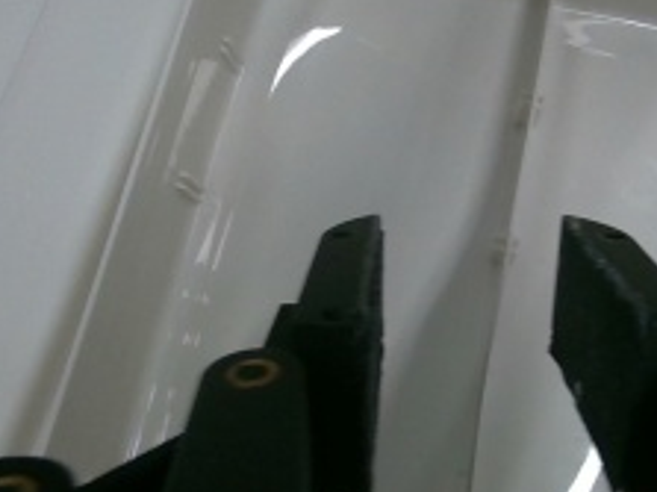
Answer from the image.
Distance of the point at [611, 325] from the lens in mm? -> 79 millimeters
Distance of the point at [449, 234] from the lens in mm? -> 168 millimeters
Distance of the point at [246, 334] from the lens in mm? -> 170 millimeters
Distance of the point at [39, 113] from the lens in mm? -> 160 millimeters
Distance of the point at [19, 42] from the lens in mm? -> 170 millimeters
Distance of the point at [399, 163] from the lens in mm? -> 174 millimeters
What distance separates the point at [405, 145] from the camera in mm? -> 175 millimeters
